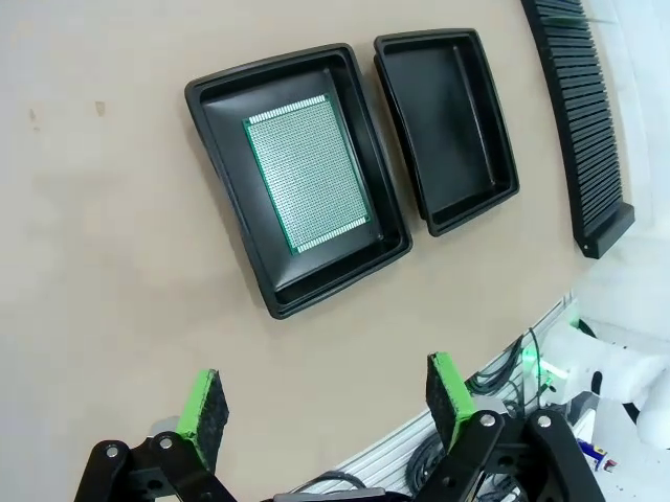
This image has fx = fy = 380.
Question: How long is the green BCB at (306, 173) at its longest point? Measure in cm. Number only.
Answer: 11.8

Question: please estimate depth for the long black ribbed rack at (581, 116)
Measure in cm. Number only.
Answer: 45.1

Question: How distant is the long black ribbed rack at (581, 116) from the green BCB at (306, 173)? Measure in cm. Number only.
Answer: 43.9

Question: i need the depth for the green BCB at (306, 173)
Measure in cm. Number only.
Answer: 30.7

